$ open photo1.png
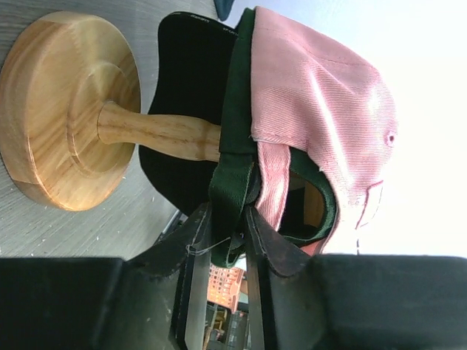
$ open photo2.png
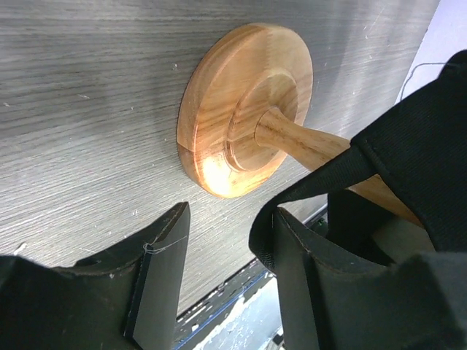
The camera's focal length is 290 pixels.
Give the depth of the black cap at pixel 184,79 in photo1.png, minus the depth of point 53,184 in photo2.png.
2.8in
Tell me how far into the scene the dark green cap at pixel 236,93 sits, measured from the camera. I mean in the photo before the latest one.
about 6.2in
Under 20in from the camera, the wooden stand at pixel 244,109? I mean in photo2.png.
yes
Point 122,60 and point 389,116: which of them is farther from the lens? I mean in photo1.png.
point 122,60
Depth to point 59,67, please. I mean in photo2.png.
about 5.5in
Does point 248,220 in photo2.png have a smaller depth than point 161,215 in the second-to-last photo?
yes
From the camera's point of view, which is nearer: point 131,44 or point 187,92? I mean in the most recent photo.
point 131,44
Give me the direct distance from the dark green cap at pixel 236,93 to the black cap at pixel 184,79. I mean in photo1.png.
about 3.8in
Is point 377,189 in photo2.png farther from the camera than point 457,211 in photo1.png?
no
